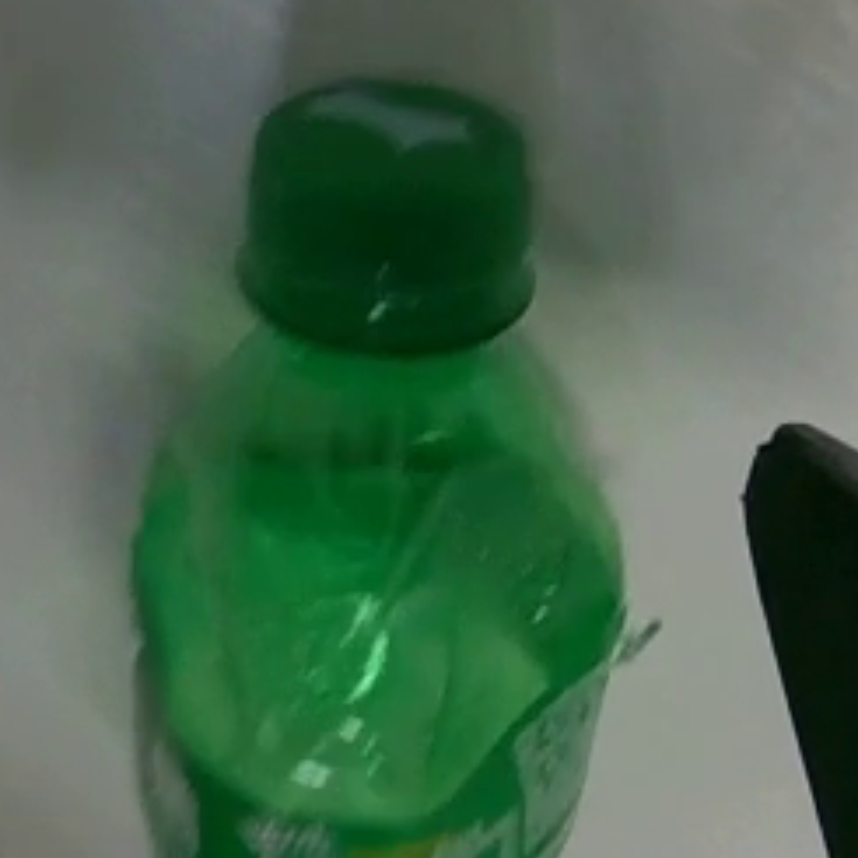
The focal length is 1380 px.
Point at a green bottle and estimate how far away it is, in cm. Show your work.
Location: (383, 604)
Opposite edges: (134, 574), (621, 574)
Size in pixels = 621 - 134 = 487 px
True size ~ 5.6 cm
Distance = focal length * true size / size in pixels = 1380 * 5.6 / 487 = 15.9 cm
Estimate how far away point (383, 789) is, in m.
0.147
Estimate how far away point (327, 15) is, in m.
0.151
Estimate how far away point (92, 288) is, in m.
0.178
